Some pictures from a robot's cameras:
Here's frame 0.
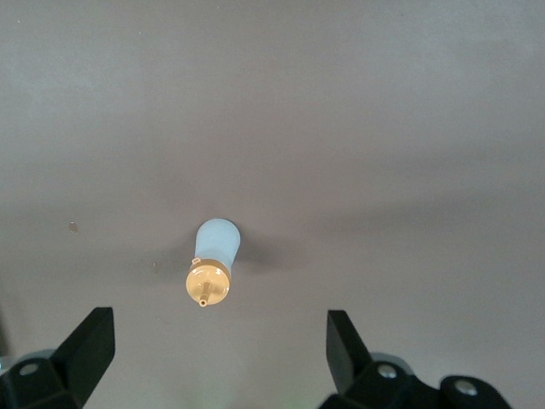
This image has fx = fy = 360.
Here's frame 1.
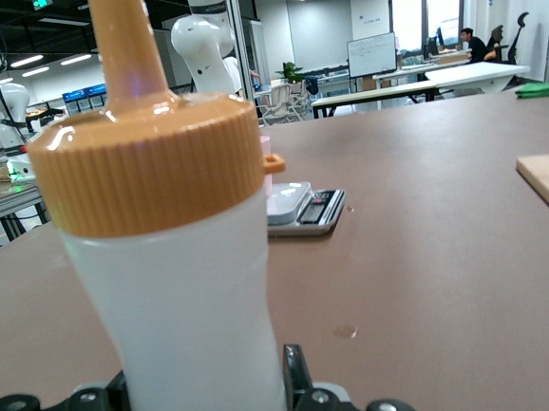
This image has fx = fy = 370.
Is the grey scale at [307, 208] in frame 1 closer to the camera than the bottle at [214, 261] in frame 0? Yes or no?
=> No.
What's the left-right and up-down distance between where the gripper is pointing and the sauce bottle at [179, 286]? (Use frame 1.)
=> Left: 0.7cm, up: 5.3cm.
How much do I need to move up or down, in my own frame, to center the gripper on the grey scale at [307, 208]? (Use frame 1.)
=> Up: 4.7cm.
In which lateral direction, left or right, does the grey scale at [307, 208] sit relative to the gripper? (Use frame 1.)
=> Right.
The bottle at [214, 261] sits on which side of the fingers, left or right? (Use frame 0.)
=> Left.
